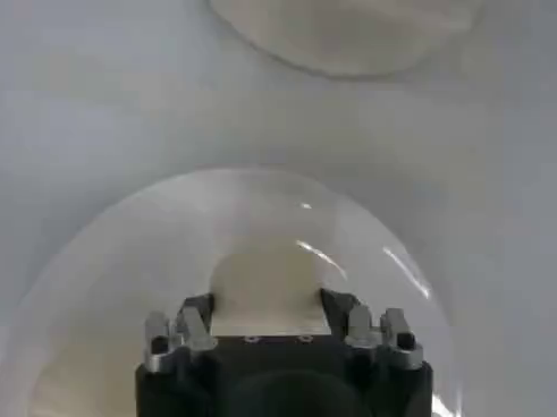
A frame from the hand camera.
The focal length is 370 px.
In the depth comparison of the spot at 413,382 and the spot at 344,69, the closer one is the spot at 413,382.
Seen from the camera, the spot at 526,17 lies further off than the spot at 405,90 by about 5.4 cm.
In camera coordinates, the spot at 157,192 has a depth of 24.4 cm.
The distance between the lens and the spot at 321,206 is 27.5 cm.
